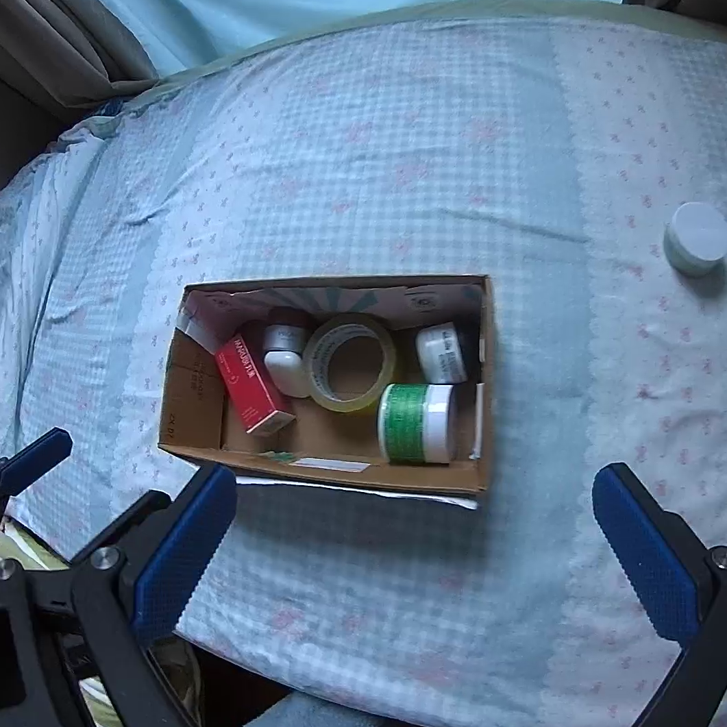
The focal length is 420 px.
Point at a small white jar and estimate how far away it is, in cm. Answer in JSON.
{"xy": [445, 351], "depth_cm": 34.8}
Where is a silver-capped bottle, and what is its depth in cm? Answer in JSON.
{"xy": [284, 351], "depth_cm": 39.4}
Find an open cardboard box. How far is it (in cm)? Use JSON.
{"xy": [489, 373], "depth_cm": 29.5}
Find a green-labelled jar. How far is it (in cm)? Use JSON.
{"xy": [417, 423], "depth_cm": 32.4}
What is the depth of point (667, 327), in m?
0.352
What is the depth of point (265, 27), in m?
0.779
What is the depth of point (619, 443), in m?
0.339
